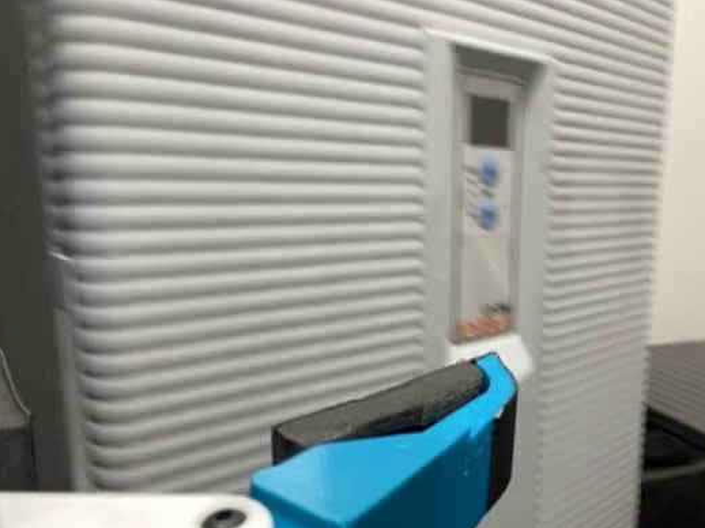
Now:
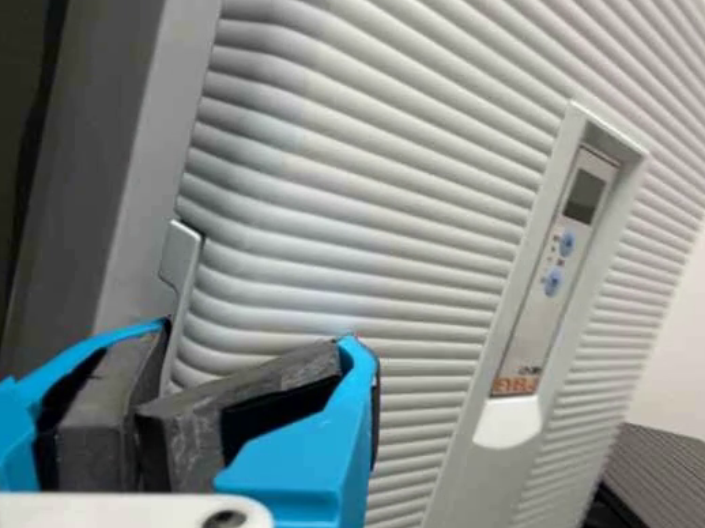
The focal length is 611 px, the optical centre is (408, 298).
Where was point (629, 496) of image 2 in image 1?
[678, 412]
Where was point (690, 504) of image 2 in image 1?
out of view
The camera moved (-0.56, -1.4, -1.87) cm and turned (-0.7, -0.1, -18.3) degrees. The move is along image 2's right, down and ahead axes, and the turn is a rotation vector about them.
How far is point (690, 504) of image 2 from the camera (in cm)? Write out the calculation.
In image 1: out of view, so can't triangulate
Estimated depth: about 45.6 cm
